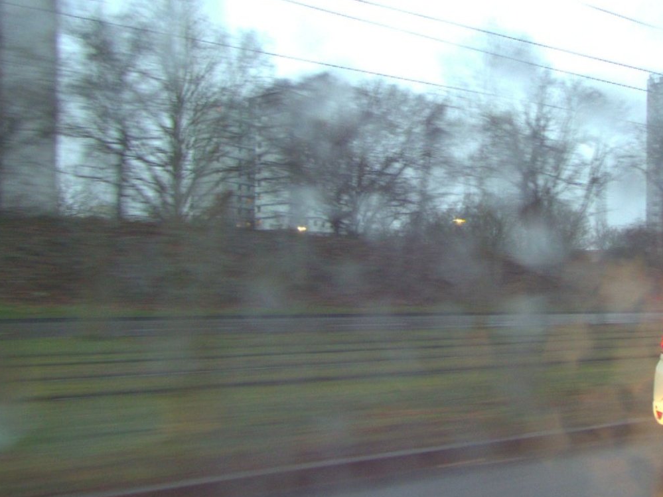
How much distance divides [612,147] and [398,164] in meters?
12.8

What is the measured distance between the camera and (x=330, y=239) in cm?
3205

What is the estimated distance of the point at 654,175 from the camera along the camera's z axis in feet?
123

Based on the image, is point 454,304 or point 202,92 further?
point 454,304

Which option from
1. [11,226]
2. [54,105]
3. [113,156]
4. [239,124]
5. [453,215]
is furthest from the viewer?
[453,215]

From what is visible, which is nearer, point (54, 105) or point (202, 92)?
point (202, 92)

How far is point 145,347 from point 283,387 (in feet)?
15.5

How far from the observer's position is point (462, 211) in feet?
129

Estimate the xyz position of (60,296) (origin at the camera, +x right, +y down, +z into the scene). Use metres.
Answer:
(-9.07, 1.59, 23.07)

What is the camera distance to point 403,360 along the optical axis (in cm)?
983

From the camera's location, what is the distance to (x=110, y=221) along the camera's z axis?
28.6m

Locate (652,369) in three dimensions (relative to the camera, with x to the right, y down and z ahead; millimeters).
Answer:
(2320, 836, 4484)

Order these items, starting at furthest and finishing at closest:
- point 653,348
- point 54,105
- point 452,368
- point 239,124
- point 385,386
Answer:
point 54,105
point 452,368
point 385,386
point 239,124
point 653,348

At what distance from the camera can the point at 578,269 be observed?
117 ft

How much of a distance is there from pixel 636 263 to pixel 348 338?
1246 inches

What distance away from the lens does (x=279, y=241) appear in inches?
1201

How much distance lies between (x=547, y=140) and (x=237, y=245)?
1982cm

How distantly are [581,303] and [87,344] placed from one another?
24668mm

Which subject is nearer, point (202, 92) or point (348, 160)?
point (202, 92)

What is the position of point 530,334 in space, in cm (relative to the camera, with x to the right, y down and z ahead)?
(449, 186, 1430)

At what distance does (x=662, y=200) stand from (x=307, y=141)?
2283cm

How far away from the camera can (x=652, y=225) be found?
1662 inches

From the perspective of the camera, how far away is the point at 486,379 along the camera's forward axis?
8.24 metres
